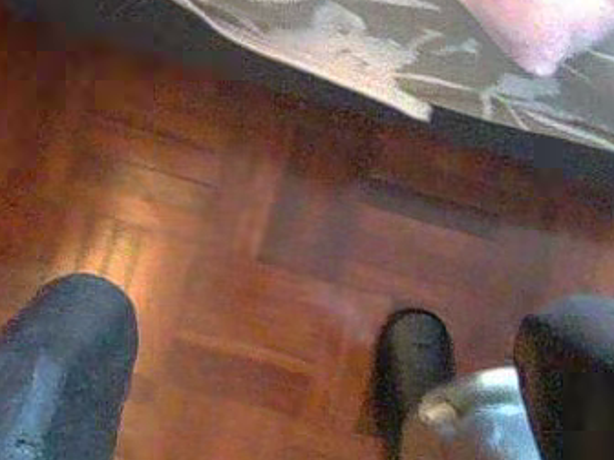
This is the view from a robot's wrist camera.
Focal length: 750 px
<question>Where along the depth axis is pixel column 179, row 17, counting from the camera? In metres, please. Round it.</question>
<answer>0.50 metres</answer>
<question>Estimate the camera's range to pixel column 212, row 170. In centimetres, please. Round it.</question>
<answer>64 centimetres</answer>
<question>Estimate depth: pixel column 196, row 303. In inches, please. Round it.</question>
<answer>25 inches</answer>
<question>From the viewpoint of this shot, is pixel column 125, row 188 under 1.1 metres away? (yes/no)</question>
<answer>Yes</answer>
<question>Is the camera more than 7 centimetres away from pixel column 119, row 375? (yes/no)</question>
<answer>Yes</answer>
